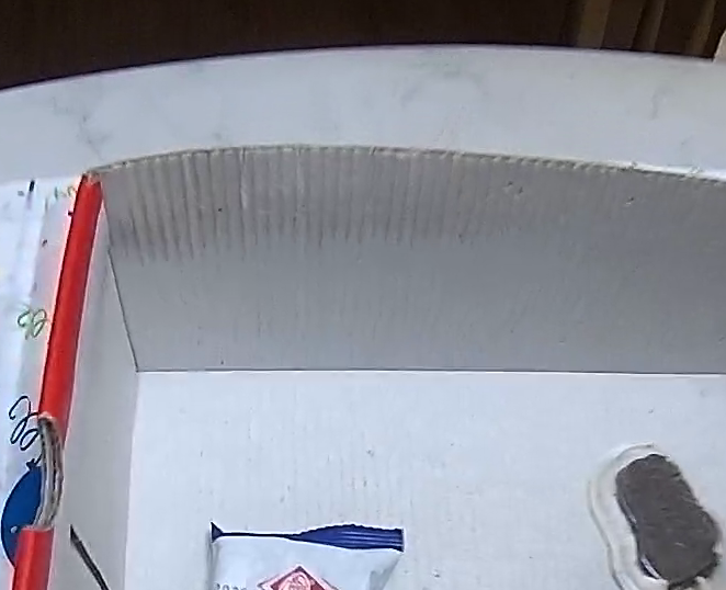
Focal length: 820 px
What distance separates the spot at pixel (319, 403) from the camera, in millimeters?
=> ~313 mm
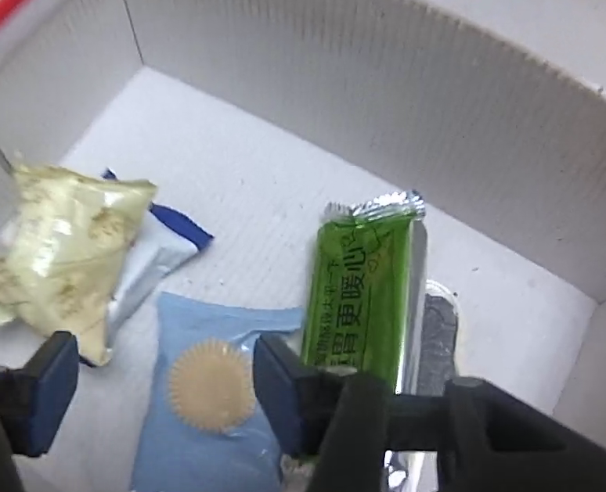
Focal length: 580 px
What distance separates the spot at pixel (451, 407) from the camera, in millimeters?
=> ~90 mm
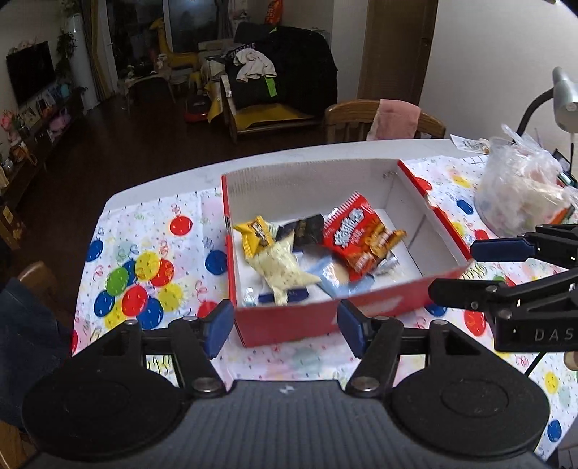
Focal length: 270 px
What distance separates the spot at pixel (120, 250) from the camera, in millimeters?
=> ~401 mm
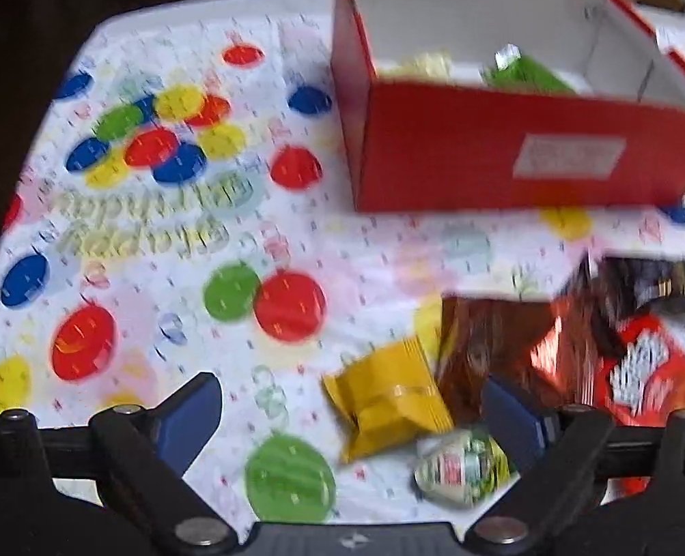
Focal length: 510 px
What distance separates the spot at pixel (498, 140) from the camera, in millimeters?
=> ~294 mm
